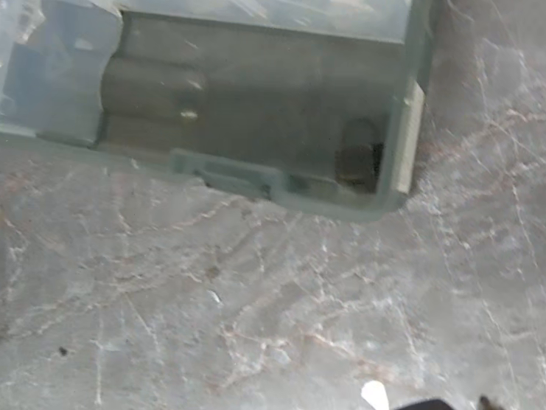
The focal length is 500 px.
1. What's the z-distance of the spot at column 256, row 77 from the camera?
The camera is 22.0 centimeters from the spot at column 256, row 77.
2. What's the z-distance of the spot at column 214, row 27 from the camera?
The camera is 23.0 centimeters from the spot at column 214, row 27.
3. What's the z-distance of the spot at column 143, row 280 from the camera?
The camera is 24.1 centimeters from the spot at column 143, row 280.
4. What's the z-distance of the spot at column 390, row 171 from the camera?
The camera is 14.5 centimeters from the spot at column 390, row 171.
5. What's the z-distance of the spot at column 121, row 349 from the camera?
The camera is 24.4 centimeters from the spot at column 121, row 349.
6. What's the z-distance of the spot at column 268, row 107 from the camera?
The camera is 21.7 centimeters from the spot at column 268, row 107.
